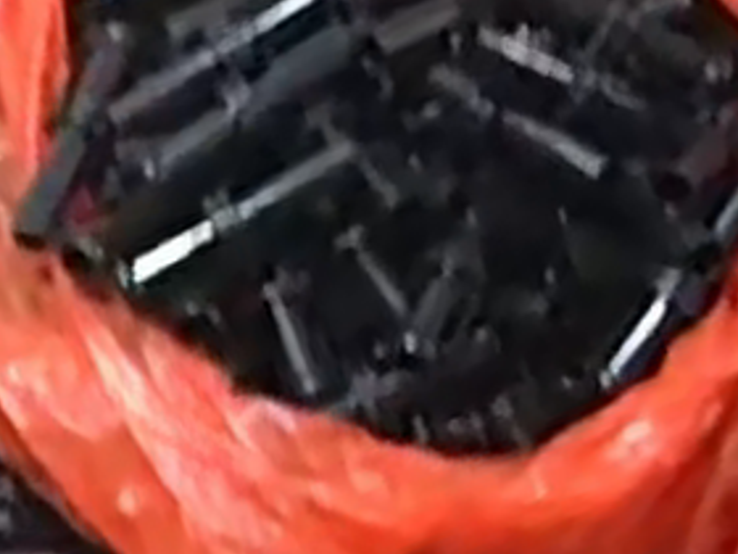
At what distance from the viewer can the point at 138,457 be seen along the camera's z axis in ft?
1.70

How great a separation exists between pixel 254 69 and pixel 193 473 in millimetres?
114

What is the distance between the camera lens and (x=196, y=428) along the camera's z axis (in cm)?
52.3

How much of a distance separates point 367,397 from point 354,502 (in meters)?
0.03

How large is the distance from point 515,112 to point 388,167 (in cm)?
4.2

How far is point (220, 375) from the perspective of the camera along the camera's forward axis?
0.53 m

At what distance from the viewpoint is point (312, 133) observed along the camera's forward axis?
56.3cm

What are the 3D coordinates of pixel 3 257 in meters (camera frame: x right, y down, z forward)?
(-0.102, -0.005, 0.557)

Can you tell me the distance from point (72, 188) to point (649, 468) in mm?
178

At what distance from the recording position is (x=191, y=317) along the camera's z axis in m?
0.54

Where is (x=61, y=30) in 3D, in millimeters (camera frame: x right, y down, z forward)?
(-88, -71, 576)

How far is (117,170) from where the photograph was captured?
21.76 inches

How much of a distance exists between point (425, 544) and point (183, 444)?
0.07 metres

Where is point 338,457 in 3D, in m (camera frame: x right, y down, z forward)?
(-0.008, 0.047, 0.518)

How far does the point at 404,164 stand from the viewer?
0.57m

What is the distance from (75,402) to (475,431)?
107 millimetres

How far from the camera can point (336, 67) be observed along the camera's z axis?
0.55 m

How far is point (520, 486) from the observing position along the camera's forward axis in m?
0.50
